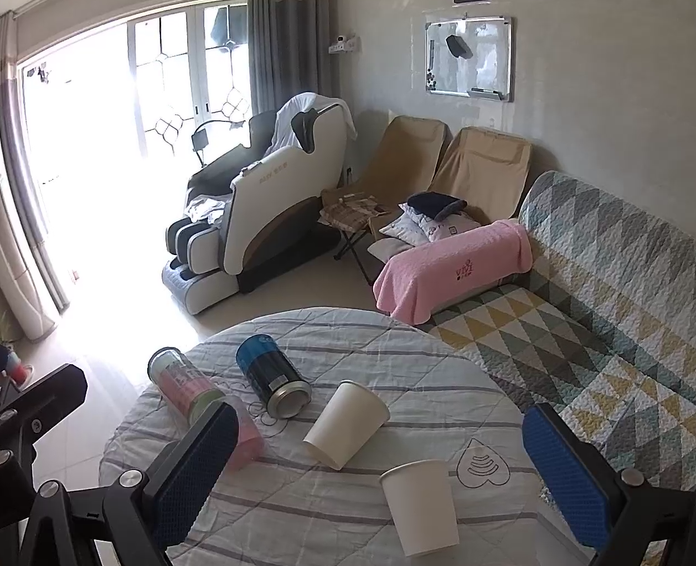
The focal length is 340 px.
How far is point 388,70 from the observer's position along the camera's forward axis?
1951 mm

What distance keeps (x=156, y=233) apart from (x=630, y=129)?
10.597ft

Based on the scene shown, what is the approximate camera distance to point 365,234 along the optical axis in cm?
209.2

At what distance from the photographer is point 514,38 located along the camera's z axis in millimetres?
1107

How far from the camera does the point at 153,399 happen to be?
445mm

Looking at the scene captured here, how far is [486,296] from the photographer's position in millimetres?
1170

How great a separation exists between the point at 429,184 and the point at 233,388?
1622 mm

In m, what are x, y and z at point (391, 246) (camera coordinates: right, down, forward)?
(0.196, -0.164, 1.537)

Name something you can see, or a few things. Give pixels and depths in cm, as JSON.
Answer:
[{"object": "can", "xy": [272, 376], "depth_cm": 40.5}]

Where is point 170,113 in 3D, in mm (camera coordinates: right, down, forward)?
(-1437, -1366, 2231)

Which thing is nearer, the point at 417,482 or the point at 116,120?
the point at 417,482

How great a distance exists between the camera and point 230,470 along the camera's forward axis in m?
0.351

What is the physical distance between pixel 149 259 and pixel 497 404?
2.816 m

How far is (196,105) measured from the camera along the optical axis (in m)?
2.297

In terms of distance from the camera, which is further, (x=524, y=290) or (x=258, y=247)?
(x=258, y=247)

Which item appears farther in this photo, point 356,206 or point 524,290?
point 356,206

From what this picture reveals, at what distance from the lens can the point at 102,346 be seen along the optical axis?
5.410 ft

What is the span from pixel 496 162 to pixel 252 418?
1475 millimetres
